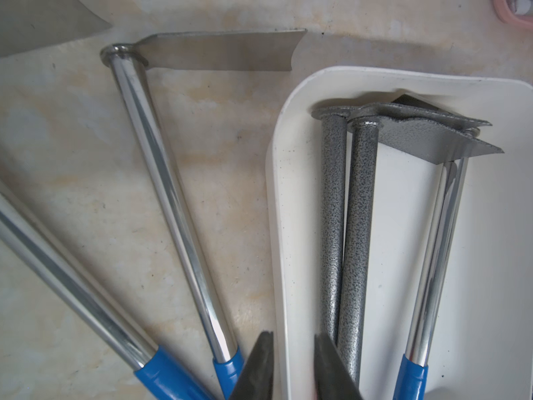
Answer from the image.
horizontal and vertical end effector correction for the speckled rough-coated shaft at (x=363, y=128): right: 0.07 meters; up: 0.06 meters
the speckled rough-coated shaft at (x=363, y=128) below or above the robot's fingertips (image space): above
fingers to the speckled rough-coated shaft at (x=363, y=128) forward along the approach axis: 0.14 meters
